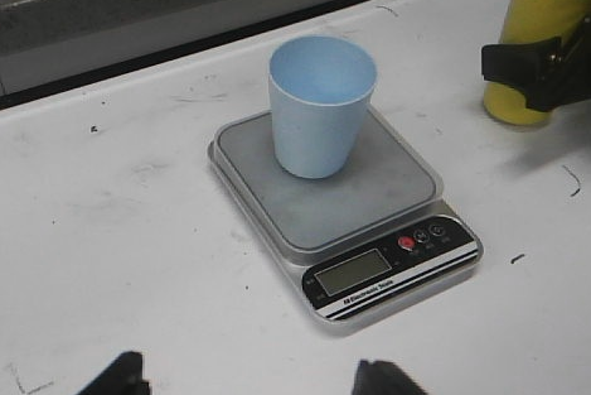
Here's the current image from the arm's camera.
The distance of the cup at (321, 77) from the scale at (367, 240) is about 12.5 cm.
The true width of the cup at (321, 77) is 6.5 cm.
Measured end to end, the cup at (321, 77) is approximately 10.0 cm.
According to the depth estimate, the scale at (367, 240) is 46.0 cm from the camera.
